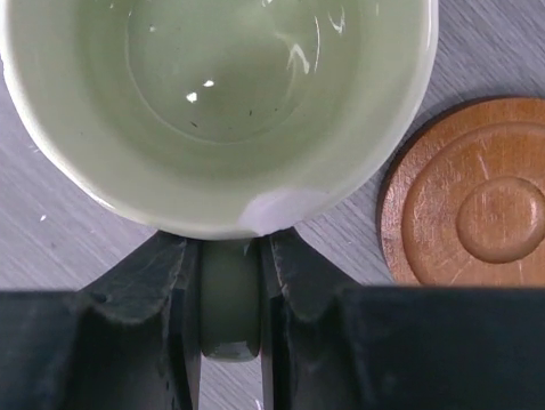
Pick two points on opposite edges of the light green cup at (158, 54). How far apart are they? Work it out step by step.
Physical span ≈ 8.4 cm
Endpoints: (1, 54), (433, 54)
Span in the image = 433 − 1 = 432 px
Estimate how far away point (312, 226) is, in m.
0.230
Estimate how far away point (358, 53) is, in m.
0.113
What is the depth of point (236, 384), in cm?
24.9
